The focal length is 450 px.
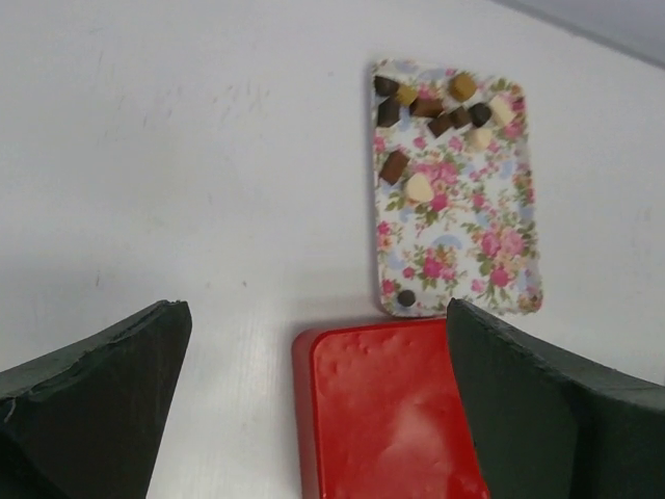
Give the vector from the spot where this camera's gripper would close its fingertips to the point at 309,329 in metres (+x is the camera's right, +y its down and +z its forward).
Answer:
(-0.017, 0.058, 0.295)

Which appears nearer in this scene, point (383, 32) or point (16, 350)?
point (16, 350)

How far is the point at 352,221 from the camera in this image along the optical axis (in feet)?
1.61

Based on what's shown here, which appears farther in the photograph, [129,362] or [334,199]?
[334,199]

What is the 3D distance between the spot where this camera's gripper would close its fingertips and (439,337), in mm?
306

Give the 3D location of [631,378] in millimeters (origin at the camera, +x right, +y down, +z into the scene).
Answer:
(56, 24, 85)

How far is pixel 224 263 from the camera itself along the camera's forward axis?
44.0 centimetres

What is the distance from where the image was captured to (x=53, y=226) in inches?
15.59

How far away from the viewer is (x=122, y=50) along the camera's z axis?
1.450 feet

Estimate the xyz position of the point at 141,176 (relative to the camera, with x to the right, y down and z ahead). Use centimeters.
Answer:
(-18.4, -7.0, 42.8)

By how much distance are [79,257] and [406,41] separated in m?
0.44

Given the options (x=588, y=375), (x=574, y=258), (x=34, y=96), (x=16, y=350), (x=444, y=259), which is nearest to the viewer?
(x=588, y=375)

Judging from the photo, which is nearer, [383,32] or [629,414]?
[629,414]

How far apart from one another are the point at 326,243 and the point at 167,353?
349mm

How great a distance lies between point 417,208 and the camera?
1.697 ft

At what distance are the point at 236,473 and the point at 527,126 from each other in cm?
52.8

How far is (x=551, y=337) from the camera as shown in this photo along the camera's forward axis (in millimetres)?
554

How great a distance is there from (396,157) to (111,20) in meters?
0.33

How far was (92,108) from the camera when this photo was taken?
42.4cm

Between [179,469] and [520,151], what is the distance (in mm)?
529

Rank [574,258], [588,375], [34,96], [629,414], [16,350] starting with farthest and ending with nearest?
1. [574,258]
2. [34,96]
3. [16,350]
4. [588,375]
5. [629,414]

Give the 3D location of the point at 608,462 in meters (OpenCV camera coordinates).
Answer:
(0.041, 0.032, 0.068)

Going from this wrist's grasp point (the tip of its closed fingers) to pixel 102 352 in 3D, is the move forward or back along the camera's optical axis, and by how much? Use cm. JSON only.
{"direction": "back", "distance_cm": 5.3}

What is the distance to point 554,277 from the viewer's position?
57.0cm

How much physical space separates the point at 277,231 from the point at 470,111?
0.945ft

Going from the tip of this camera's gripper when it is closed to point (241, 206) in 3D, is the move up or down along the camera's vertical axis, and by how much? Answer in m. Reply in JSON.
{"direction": "up", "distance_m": 0.063}

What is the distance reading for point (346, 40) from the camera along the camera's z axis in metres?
0.53
